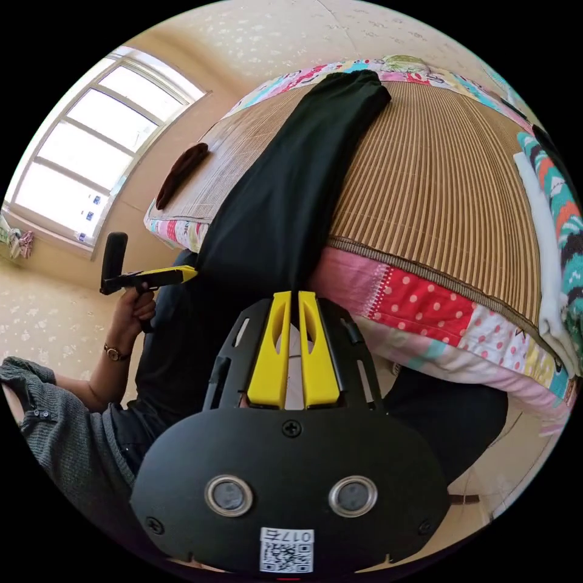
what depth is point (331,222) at I'd estimate 17.5 centimeters.
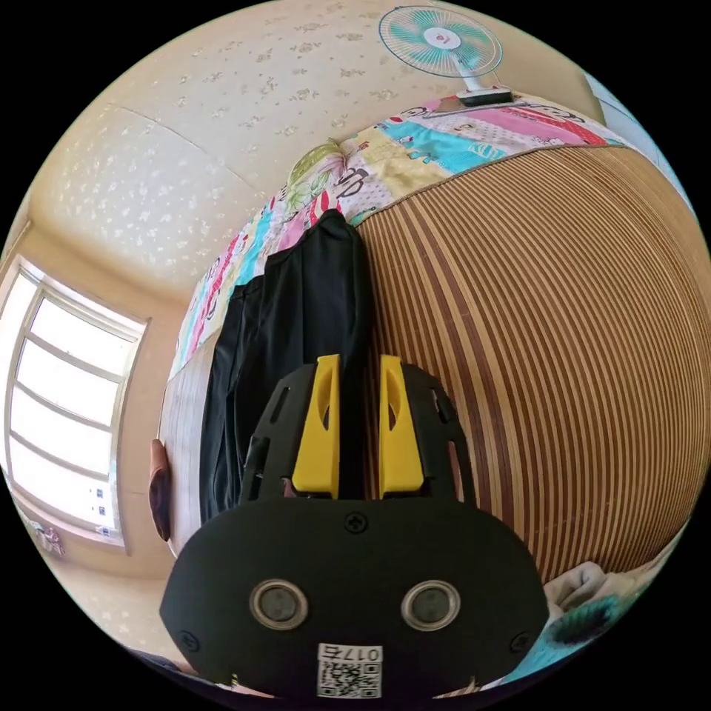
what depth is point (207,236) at I'd estimate 91.7 centimeters.
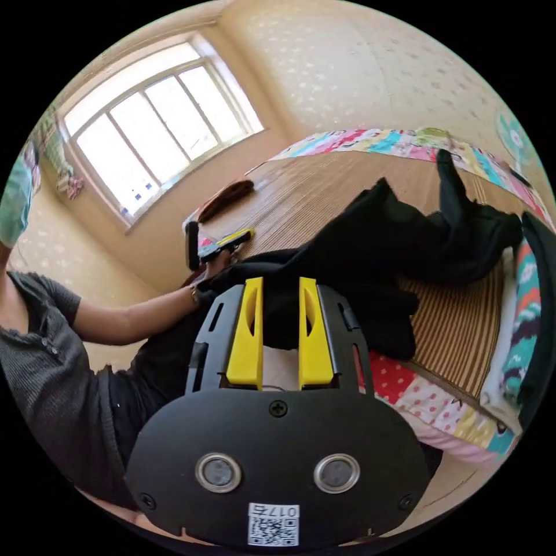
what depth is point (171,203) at I'd estimate 126.8 centimeters.
